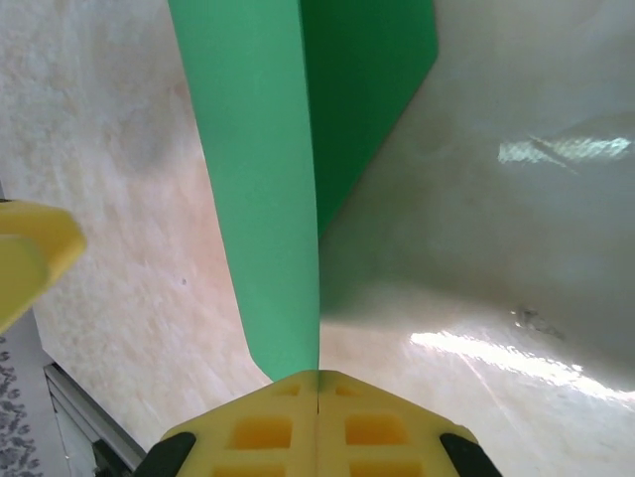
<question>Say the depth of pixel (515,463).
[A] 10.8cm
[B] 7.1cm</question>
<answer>[A]</answer>
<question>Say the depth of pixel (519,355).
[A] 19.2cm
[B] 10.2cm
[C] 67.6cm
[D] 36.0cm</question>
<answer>[B]</answer>
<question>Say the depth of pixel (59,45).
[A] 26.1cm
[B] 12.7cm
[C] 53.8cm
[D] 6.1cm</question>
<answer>[A]</answer>
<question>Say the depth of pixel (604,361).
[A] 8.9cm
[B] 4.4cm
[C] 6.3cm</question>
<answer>[A]</answer>
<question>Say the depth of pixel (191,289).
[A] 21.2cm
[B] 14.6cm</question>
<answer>[A]</answer>
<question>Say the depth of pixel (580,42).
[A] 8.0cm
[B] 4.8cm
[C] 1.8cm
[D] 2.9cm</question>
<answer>[A]</answer>
